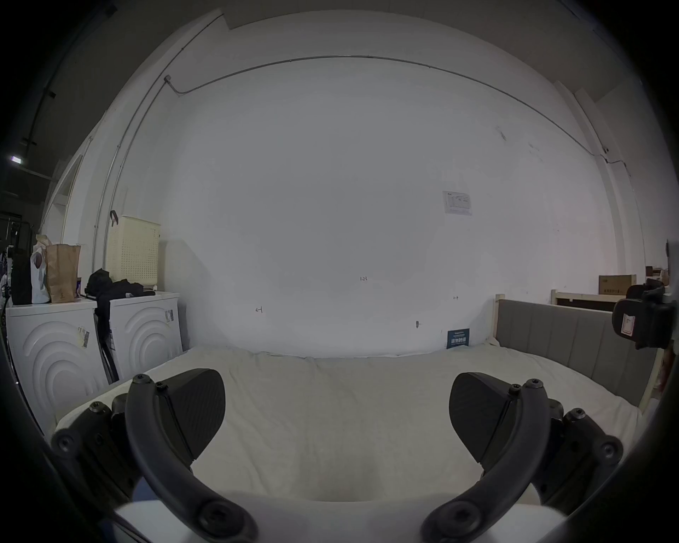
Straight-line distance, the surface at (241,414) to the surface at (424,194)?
149.3 centimeters

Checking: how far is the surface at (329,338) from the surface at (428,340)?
63.1 centimeters

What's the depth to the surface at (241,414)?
50.4 centimeters

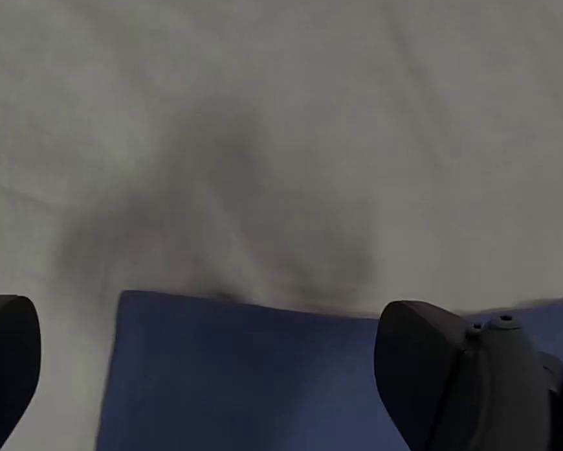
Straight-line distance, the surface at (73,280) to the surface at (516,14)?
47.2 centimeters

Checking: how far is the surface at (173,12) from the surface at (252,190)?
14.4 centimeters

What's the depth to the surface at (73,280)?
14.9 centimeters

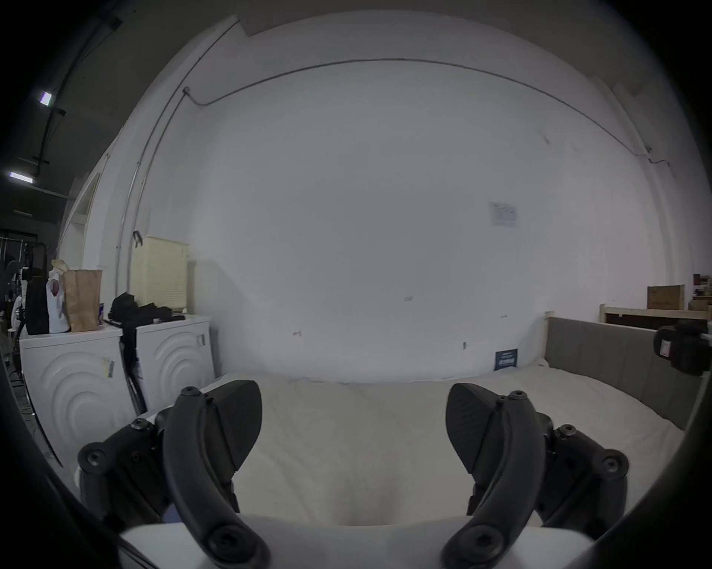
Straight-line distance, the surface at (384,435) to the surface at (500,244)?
121.6 centimeters

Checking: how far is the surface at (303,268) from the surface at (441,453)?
111.8 centimeters

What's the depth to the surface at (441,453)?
47.1 centimeters

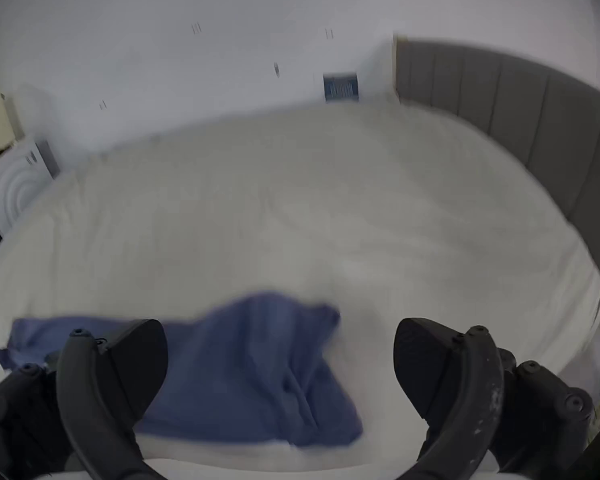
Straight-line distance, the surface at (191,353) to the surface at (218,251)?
16.9 centimeters

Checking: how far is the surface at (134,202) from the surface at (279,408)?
55.4 centimeters

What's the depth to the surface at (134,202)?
47.3 centimeters

